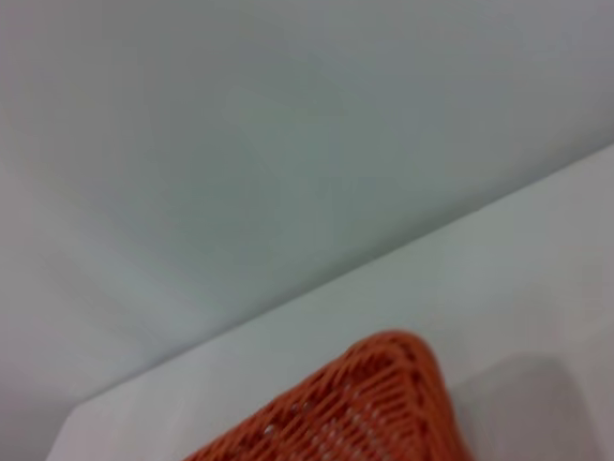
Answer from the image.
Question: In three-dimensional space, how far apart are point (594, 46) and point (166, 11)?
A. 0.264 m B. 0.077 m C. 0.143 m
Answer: A.

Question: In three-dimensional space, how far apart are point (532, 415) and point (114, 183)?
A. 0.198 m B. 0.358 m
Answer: B.

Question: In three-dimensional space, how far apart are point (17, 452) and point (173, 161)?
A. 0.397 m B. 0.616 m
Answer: B.

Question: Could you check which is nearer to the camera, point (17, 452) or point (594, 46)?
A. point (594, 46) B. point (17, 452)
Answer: A.

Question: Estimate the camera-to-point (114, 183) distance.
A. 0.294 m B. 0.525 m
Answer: B.

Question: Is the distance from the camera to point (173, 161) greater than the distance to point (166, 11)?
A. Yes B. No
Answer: A.

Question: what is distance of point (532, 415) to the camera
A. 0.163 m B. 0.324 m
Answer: B.

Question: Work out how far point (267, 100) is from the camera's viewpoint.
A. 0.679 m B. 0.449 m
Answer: B.

